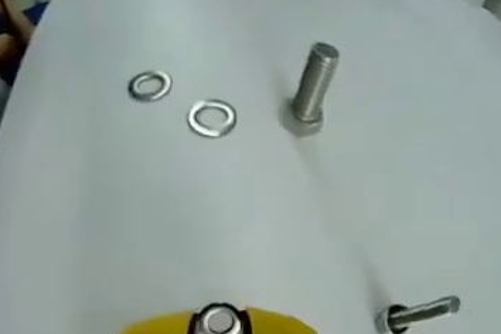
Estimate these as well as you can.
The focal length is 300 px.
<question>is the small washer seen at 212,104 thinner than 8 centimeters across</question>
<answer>Yep</answer>
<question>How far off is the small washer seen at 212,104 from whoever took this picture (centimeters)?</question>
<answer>22.7</answer>
